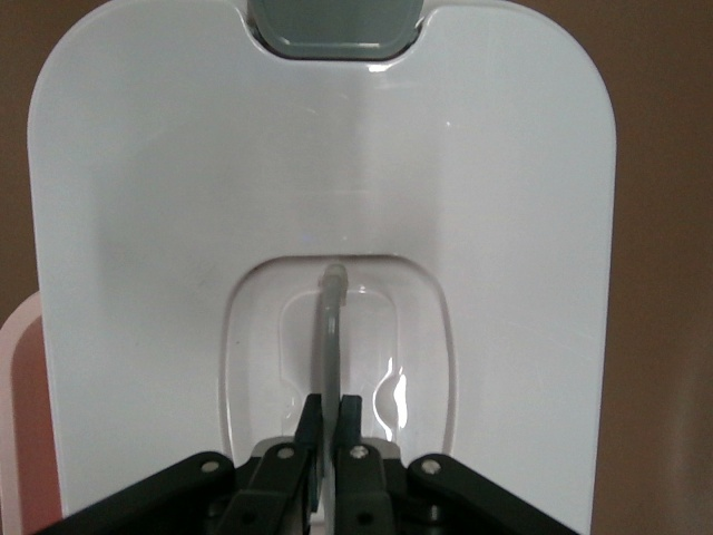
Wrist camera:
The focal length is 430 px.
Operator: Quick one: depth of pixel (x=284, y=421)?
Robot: roughly 7.2 inches
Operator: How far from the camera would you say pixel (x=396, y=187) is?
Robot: roughly 6.7 inches
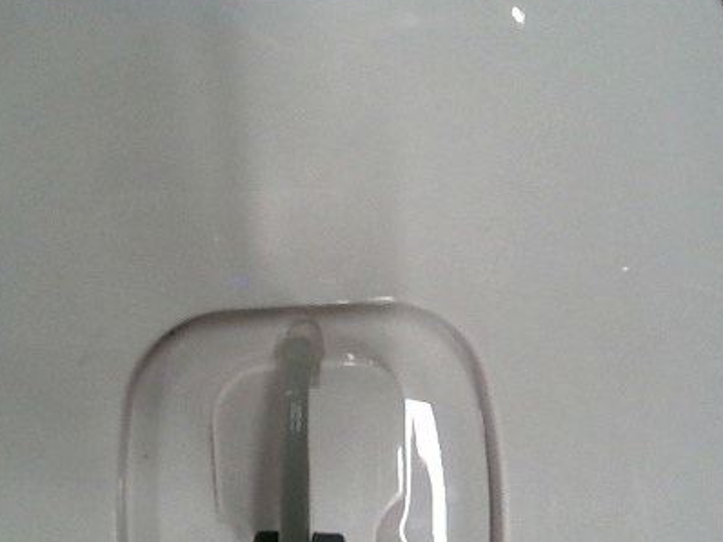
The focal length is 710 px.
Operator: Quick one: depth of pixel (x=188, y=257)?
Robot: roughly 6.6 inches
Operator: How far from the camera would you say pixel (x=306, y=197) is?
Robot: roughly 6.7 inches
